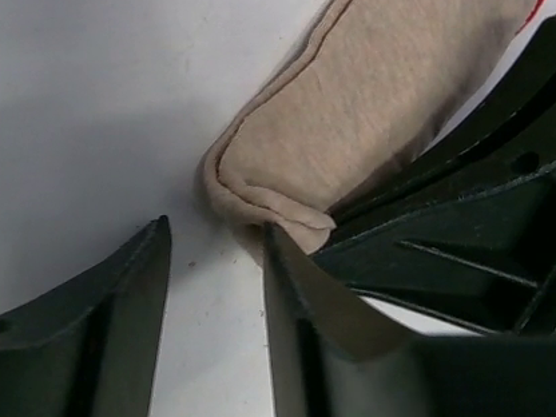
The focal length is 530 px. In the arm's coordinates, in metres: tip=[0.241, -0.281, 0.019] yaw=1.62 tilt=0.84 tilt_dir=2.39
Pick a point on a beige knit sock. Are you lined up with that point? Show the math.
Beige knit sock: pixel (419, 26)
Spot straight below the gripper: (192, 219)
Error right in the image ≈ 0.094 m
Error up in the image ≈ 0.053 m
Image right, in the arm's axes = (cos(yaw), sin(yaw)) = (cos(1.62), sin(1.62)) = (-0.049, 0.999)
Image up, in the arm's axes = (-sin(yaw), cos(yaw)) = (-0.999, -0.049)
Move = error right × image right + error up × image up = 0.094 × (-0.049, 0.999) + 0.053 × (-0.999, -0.049) = (-0.058, 0.091) m
Goal = tip + move = (0.241, -0.281) + (-0.058, 0.091) = (0.183, -0.190) m
Distance to move = √((-0.058)² + 0.091²) = 0.108 m
Lined up (within 0.02 m)? 0.108 ≥ 0.02, so no
